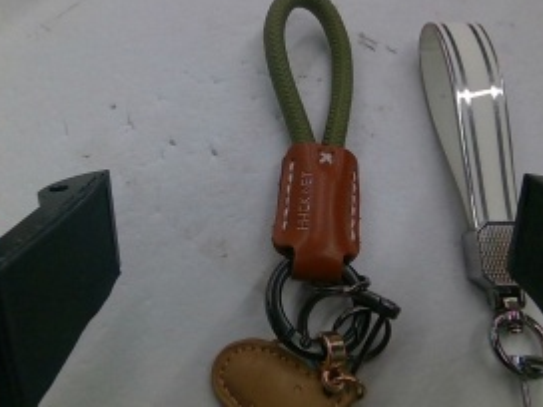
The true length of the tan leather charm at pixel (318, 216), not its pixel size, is 3.9 cm.
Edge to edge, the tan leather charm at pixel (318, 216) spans 2.3 cm.
